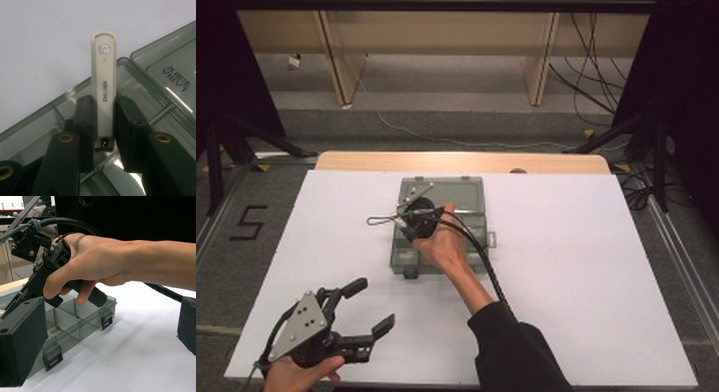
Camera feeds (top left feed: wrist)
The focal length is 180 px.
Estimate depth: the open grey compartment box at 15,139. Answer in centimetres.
That's 13.8 centimetres.
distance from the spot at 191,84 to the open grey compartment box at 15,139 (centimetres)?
It comes to 16.2 centimetres.
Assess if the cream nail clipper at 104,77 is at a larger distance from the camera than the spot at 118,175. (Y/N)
N
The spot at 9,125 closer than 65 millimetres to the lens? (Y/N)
N
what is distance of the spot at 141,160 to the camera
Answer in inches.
It's roughly 3.0 inches from the lens.
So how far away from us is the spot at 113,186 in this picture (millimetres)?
About 130 millimetres.
